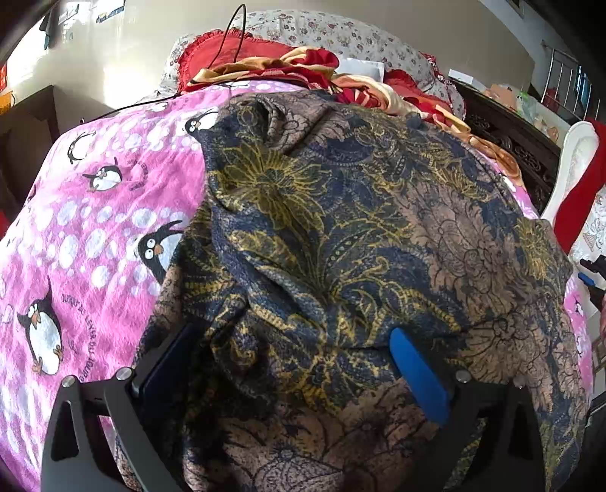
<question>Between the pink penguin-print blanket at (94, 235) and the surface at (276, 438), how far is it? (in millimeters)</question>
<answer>159 mm</answer>
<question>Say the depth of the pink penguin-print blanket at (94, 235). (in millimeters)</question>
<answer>112 mm</answer>
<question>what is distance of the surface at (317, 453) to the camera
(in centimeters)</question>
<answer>7.0 cm</answer>
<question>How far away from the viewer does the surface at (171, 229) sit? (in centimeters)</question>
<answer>13.4 cm</answer>
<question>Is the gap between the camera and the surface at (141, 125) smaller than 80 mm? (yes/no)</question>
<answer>No</answer>
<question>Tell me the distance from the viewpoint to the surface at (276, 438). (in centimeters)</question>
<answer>7.3 cm</answer>
